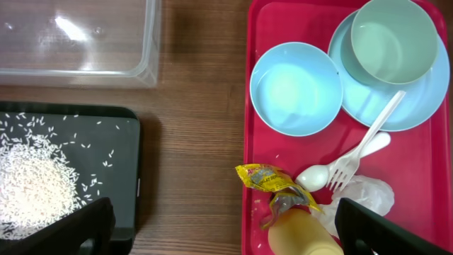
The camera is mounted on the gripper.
<question>Which way should a virtual pan shift the view, right or left, so that the black tray near <107, 138> drifts toward the centre?</question>
<answer>Left.</answer>
<question>To put the black tray near <107, 138> dead centre, is aiming the camera a bit more to the right the correct fix?</question>
<answer>No.</answer>
